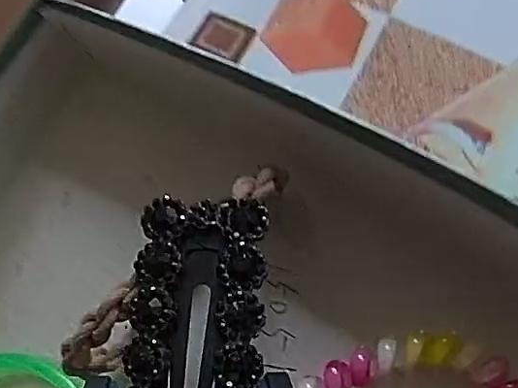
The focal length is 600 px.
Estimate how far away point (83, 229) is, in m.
0.173
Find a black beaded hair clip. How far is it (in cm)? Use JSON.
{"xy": [196, 311], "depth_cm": 12.0}
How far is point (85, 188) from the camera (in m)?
0.177
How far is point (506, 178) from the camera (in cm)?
13.8
